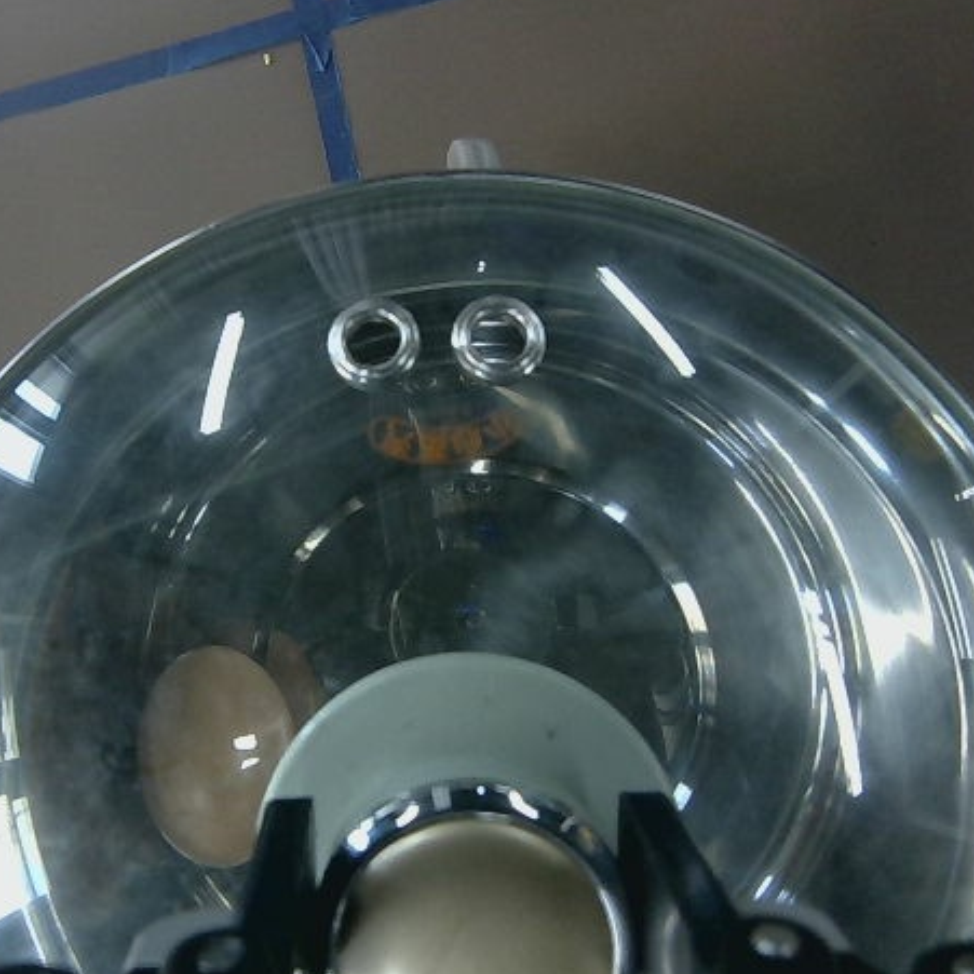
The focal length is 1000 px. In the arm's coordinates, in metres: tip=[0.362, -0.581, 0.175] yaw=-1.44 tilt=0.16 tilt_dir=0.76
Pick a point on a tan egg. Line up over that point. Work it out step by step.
Tan egg: at (214, 722)
Going straight down, the gripper lands at: (465, 852)
Gap right in the image ≈ -0.070 m
Gap up in the image ≈ -0.001 m
Image right, in the arm's axes = (cos(yaw), sin(yaw)) = (cos(-1.44), sin(-1.44)) = (0.130, -0.991)
Image up, in the arm's axes = (-sin(yaw), cos(yaw)) = (0.991, 0.130)
Move = gap right * image right + gap up * image up = -0.070 * (0.130, -0.991) + (-0.001) * (0.991, 0.130) = (-0.010, 0.069) m
New position = tip + move = (0.362, -0.581) + (-0.010, 0.069) = (0.352, -0.512) m
Length of the move = sqrt((-0.010)^2 + 0.069^2) = 0.070 m
Lined up to begin with (within 0.02 m)? 0.070 >= 0.02, so no
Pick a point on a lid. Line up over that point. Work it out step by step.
Lid: at (683, 560)
Going straight down, the gripper lands at: (465, 852)
Gap right in the image ≈ 0.057 m
Gap up in the image ≈ 0.041 m
Image right, in the arm's axes = (cos(yaw), sin(yaw)) = (cos(-1.44), sin(-1.44)) = (0.130, -0.991)
Image up, in the arm's axes = (-sin(yaw), cos(yaw)) = (0.991, 0.130)
Move = gap right * image right + gap up * image up = 0.057 * (0.130, -0.991) + 0.041 * (0.991, 0.130) = (0.048, -0.051) m
New position = tip + move = (0.362, -0.581) + (0.048, -0.051) = (0.410, -0.632) m
Length of the move = sqrt(0.048^2 + (-0.051)^2) = 0.070 m
Lined up to begin with (within 0.02 m)? 0.070 >= 0.02, so no
